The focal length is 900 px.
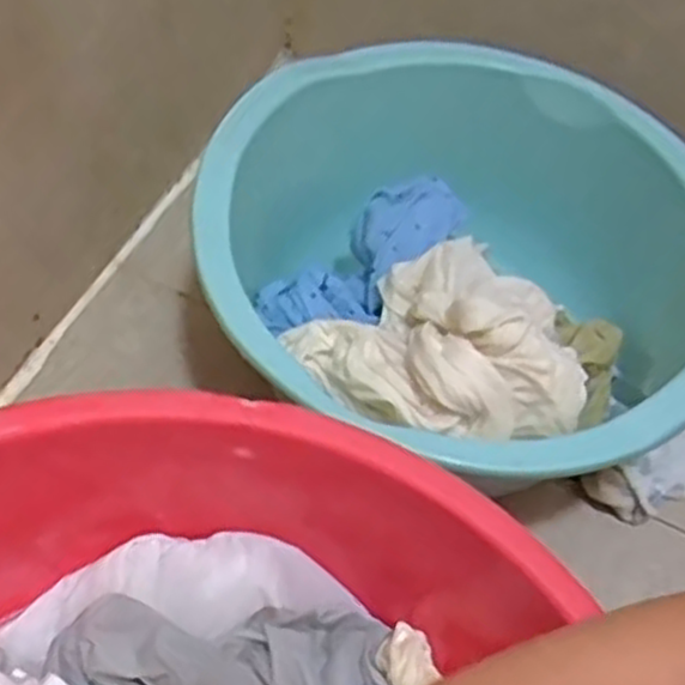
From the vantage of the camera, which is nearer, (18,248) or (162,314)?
(18,248)

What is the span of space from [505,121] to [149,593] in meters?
0.467

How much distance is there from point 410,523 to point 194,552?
134 millimetres

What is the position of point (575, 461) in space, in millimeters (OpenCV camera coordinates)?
(138, 73, 538)

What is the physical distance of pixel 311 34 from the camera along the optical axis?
0.926 meters

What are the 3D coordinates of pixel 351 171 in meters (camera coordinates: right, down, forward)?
(0.006, -0.131, 0.771)

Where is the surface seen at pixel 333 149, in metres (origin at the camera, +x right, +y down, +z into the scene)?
(-0.009, -0.145, 0.754)

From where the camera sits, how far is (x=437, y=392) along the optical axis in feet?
1.800

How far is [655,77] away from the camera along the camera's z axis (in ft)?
2.833

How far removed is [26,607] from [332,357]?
25.8 cm

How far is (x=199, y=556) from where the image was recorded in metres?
0.528

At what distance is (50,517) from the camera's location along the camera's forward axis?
527 millimetres

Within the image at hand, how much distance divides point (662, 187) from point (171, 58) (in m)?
0.391

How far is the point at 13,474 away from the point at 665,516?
0.489m

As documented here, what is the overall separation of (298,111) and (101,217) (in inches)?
6.83

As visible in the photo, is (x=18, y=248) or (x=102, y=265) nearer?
(x=18, y=248)

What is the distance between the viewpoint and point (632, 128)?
0.719 metres

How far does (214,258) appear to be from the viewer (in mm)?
598

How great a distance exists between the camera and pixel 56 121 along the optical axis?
2.124ft

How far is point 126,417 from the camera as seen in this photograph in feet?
1.538
